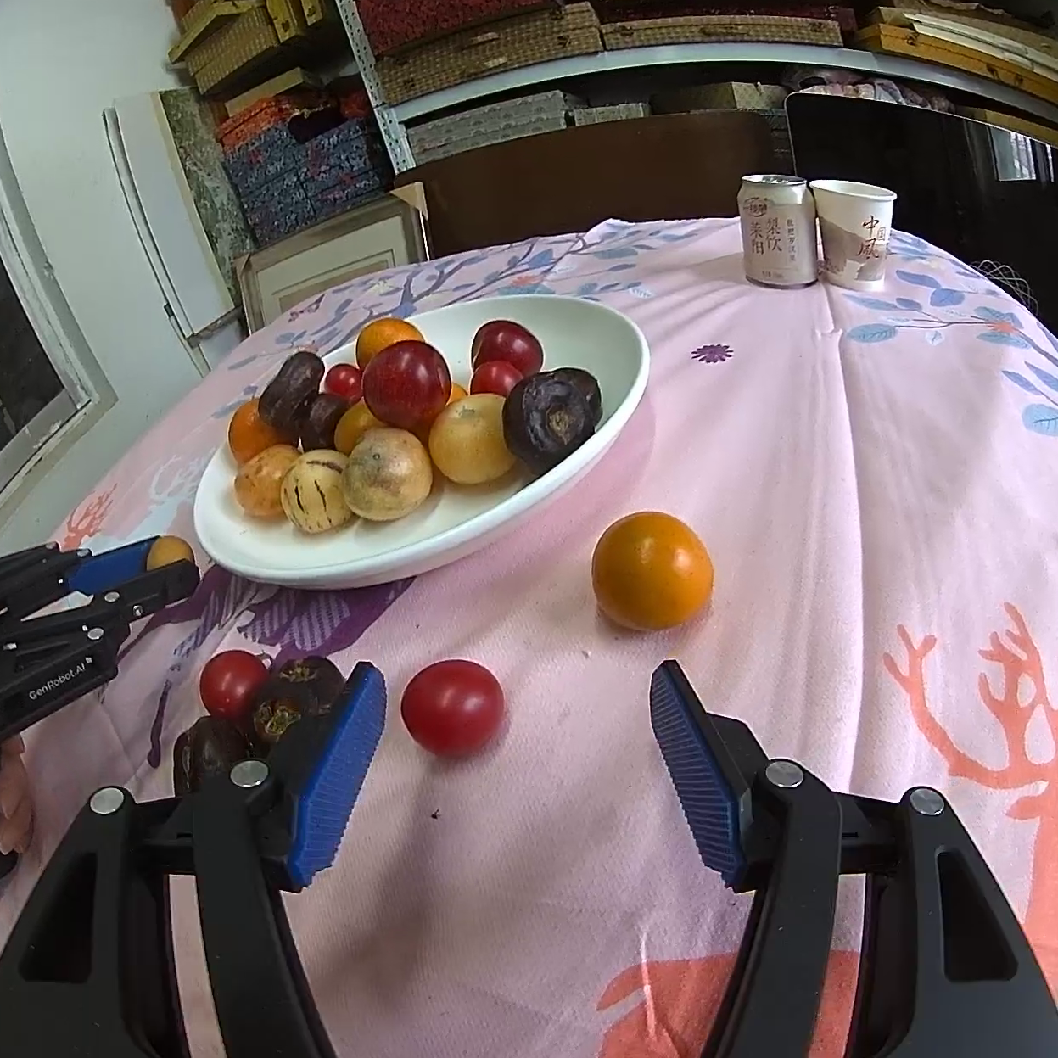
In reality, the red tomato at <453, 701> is 3.0 centimetres wide.
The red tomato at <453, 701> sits 14.1 centimetres from the camera.
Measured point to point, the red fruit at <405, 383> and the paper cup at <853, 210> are 34.9 centimetres apart.
